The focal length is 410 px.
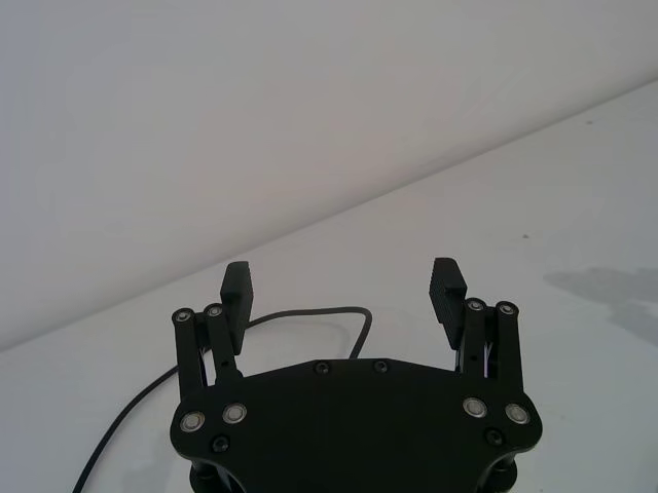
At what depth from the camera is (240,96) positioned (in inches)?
16.33

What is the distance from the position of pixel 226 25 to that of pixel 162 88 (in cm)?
8.8

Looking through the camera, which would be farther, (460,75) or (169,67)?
(460,75)

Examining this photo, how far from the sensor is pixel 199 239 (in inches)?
17.66

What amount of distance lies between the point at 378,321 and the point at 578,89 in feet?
1.787

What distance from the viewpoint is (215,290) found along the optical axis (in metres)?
0.456

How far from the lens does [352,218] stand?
517 millimetres

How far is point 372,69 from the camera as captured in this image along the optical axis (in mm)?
472

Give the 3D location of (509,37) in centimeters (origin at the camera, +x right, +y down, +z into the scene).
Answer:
(24.6, -28.6, 54.3)

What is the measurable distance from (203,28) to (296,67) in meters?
0.100

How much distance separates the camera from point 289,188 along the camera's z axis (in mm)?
474

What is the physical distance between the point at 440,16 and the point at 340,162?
0.712 ft

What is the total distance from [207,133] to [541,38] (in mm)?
484

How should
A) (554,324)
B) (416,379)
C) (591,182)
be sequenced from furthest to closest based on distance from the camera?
(591,182)
(554,324)
(416,379)

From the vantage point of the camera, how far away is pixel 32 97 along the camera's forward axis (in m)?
0.339

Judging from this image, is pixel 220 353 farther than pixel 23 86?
No

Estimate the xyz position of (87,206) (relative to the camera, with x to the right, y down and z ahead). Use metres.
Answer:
(-0.230, -0.039, 0.384)

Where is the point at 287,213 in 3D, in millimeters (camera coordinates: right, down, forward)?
(-49, -42, 486)

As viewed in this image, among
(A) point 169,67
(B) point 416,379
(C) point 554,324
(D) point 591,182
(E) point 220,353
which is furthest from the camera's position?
(D) point 591,182

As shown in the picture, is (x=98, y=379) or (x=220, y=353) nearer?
(x=220, y=353)

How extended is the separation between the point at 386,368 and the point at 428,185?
1.512 ft

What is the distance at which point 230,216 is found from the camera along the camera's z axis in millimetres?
454

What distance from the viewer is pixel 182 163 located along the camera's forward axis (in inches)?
16.16
